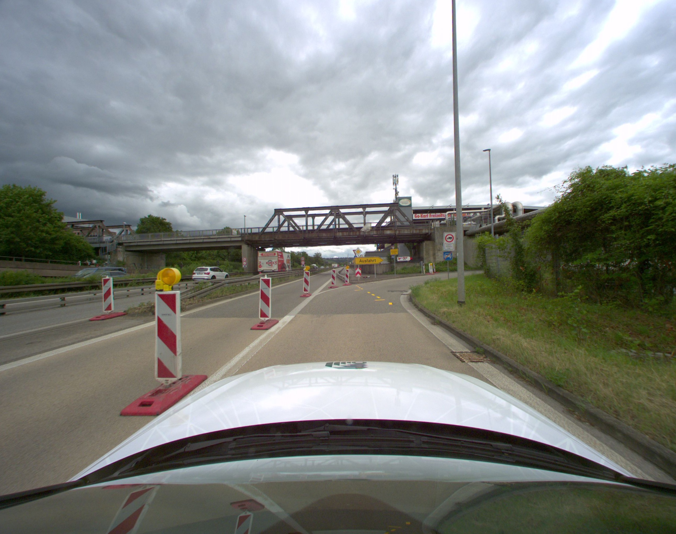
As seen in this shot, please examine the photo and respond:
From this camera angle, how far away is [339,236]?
139 feet

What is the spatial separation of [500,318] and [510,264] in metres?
7.11

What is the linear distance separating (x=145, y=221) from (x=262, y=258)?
44.2 metres

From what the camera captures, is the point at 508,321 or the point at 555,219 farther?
the point at 555,219

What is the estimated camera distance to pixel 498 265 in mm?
13401

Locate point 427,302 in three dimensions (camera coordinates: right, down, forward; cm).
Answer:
(294, 126, 875)

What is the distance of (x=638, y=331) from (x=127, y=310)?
48.2 ft

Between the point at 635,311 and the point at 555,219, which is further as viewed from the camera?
the point at 555,219

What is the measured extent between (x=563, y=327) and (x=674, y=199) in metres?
2.94

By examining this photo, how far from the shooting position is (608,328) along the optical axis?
5.39 metres

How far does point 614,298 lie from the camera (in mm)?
6520

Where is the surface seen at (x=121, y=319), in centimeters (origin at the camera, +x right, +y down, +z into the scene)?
(-683, 165, 782)

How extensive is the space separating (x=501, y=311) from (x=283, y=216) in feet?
137

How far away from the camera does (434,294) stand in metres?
10.1

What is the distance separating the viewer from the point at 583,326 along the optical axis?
548 centimetres

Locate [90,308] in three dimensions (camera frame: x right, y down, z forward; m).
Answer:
(-10.21, 1.70, 10.25)

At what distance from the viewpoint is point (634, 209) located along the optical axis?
5.39 metres

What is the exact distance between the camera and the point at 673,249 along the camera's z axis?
5.22 meters

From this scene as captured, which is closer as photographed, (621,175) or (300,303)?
(621,175)

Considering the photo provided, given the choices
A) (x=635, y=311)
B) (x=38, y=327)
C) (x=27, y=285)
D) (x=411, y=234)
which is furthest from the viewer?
(x=411, y=234)

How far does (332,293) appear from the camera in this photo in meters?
14.1

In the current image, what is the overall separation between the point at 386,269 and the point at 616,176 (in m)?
34.1

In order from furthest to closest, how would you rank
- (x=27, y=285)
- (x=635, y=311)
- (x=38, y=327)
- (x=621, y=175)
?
(x=27, y=285) → (x=38, y=327) → (x=621, y=175) → (x=635, y=311)
